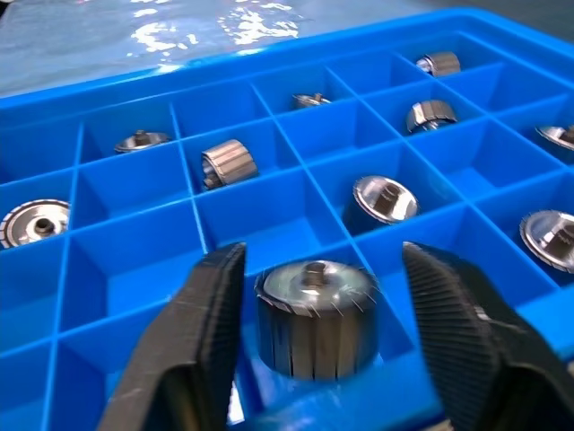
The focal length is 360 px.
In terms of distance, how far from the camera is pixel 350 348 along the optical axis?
0.303ft

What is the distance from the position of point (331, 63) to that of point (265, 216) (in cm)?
12.7

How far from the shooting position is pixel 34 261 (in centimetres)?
15.2

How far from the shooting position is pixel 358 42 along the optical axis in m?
0.238

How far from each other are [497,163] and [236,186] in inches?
5.66

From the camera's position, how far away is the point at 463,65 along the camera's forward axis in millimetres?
257

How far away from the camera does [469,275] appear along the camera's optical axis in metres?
0.077

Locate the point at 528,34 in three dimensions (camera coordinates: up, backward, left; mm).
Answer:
(118, -226, -161)

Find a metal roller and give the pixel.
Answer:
[316, 314]

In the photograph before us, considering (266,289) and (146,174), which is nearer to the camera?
(266,289)

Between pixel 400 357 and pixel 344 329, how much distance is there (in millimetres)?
17

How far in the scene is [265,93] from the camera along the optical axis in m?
0.237

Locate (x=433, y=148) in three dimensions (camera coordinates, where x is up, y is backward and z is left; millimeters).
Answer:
(36, -188, -81)

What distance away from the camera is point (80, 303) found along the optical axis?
140 millimetres

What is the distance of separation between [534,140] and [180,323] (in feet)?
0.718

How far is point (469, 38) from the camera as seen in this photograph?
0.251m

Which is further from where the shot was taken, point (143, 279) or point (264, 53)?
point (264, 53)

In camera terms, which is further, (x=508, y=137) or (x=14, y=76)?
(x=14, y=76)
